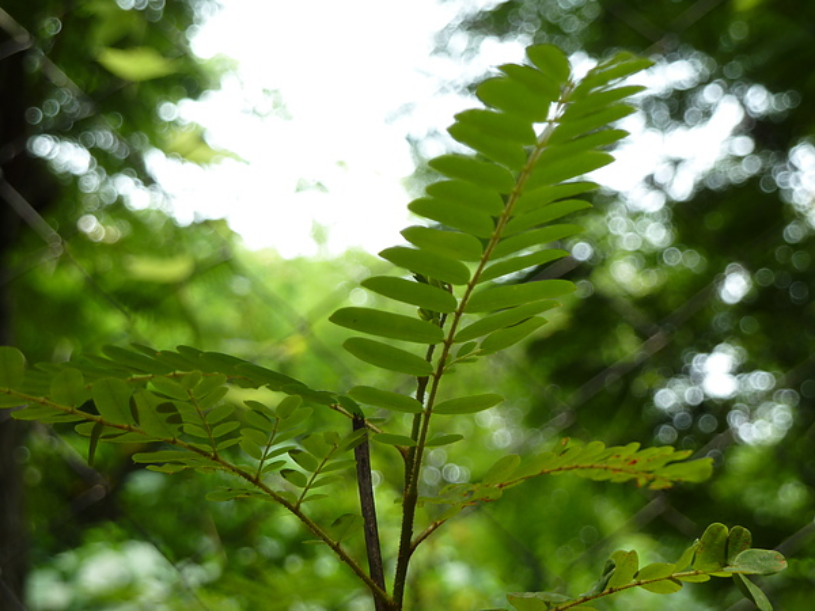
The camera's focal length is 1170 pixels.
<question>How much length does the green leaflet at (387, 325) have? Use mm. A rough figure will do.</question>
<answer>about 25mm</answer>
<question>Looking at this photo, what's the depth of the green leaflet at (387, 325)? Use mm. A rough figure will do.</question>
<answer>about 258mm</answer>
